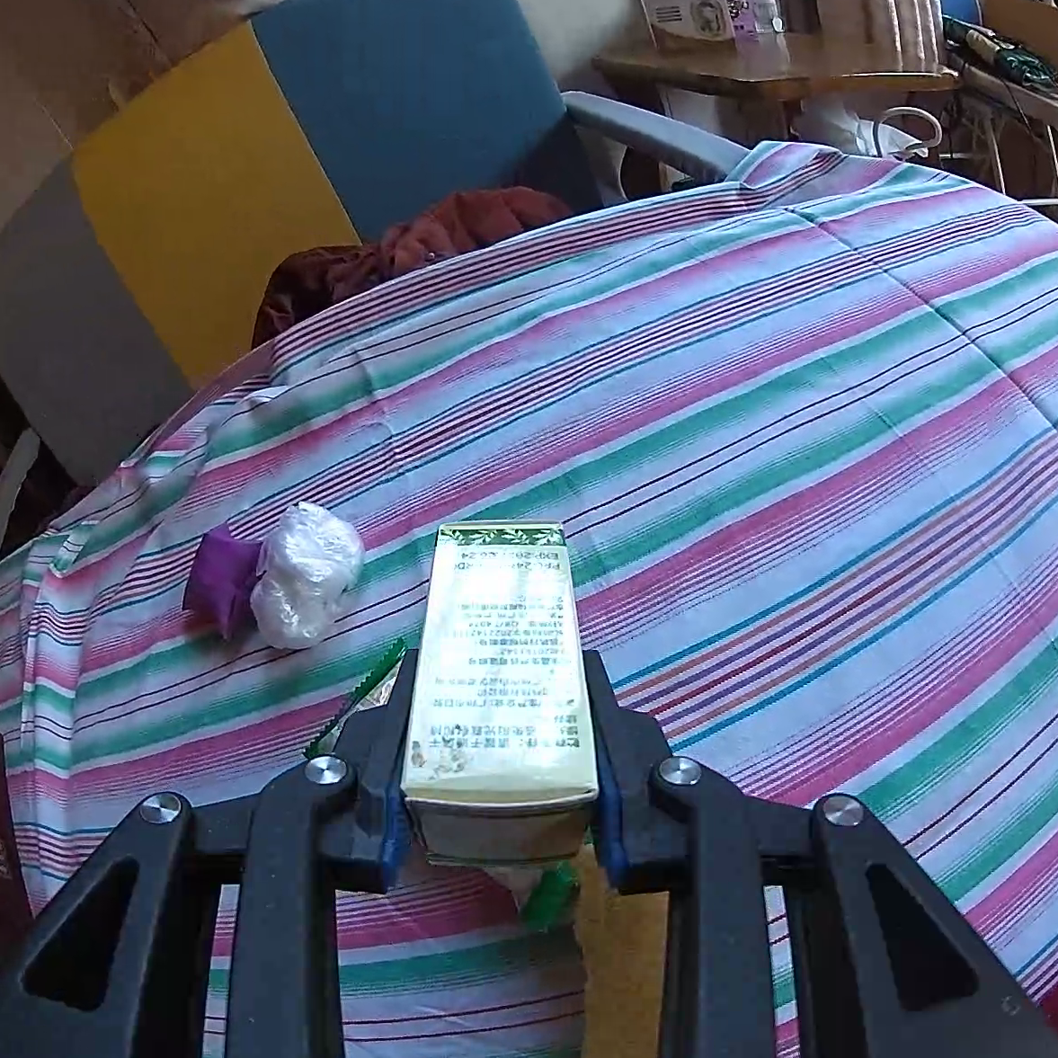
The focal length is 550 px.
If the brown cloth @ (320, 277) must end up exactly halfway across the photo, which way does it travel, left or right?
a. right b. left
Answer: a
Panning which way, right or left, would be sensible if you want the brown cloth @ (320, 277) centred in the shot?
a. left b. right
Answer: a
